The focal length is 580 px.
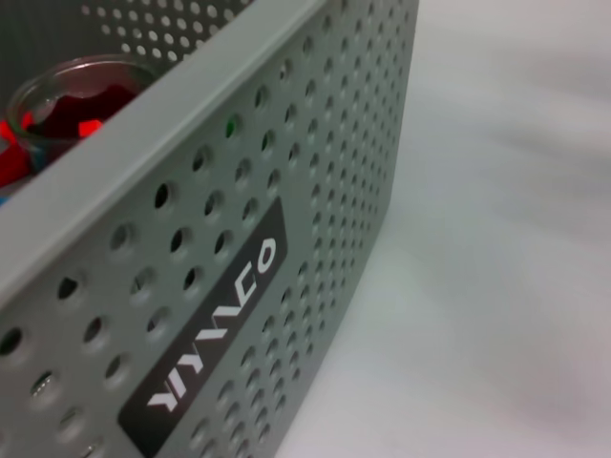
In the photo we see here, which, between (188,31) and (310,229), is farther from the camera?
(188,31)

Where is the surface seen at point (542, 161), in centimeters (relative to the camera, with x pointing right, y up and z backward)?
(12.7, 3.7, -30.7)

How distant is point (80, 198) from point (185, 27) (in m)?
0.261

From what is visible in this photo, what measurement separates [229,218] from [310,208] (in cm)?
4.3

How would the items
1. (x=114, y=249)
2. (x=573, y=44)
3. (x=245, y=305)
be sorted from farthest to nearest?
(x=573, y=44) → (x=245, y=305) → (x=114, y=249)

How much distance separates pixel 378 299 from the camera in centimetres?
25.0

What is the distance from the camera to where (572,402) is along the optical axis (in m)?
0.215

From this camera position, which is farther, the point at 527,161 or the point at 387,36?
the point at 527,161

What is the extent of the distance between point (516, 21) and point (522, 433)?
12.11 inches

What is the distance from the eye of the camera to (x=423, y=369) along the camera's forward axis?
22.6 centimetres

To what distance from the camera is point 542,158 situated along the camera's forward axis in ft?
1.012

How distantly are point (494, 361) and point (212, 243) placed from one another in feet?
0.517

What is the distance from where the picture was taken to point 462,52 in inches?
15.19

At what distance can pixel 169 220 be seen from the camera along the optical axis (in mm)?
94

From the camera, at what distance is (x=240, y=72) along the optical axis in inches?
3.40

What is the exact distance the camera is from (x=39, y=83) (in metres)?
0.289

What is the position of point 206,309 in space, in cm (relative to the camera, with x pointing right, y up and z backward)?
(-1.8, -1.5, -11.4)

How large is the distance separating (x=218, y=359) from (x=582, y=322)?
0.174m

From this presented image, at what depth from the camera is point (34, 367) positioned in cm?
7.8

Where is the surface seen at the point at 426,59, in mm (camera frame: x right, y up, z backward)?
(82, 113, -381)

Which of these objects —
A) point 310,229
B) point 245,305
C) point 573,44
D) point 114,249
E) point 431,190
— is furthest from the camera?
point 573,44

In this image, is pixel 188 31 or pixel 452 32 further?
pixel 452 32

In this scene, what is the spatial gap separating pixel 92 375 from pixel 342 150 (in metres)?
0.101
